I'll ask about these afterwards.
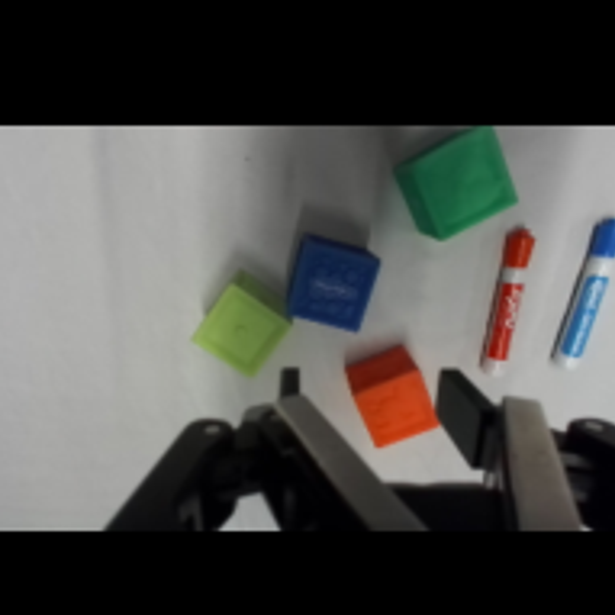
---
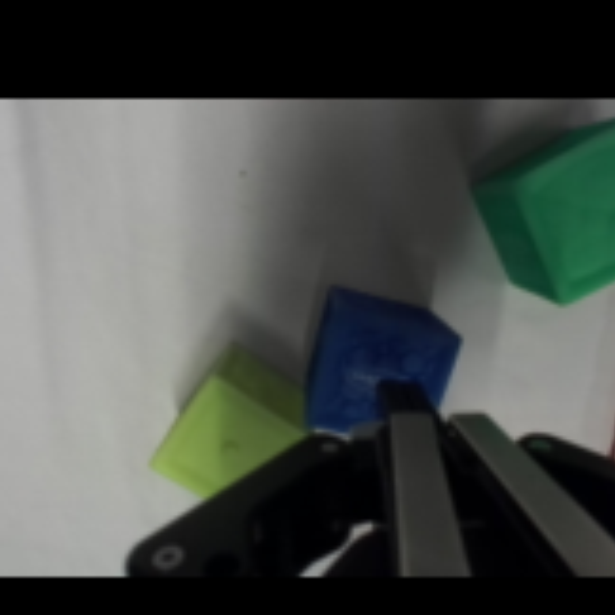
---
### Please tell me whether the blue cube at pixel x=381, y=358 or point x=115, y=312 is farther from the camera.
Point x=115, y=312.

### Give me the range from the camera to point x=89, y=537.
Roughly 10.7 inches.

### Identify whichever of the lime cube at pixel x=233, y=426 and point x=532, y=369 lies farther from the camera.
Point x=532, y=369.

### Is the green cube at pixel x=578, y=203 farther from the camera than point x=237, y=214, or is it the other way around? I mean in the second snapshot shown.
Point x=237, y=214.

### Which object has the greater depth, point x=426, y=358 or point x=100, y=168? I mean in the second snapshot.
Point x=100, y=168.

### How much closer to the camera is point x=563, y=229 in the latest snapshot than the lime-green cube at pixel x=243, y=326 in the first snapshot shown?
4.1 inches.

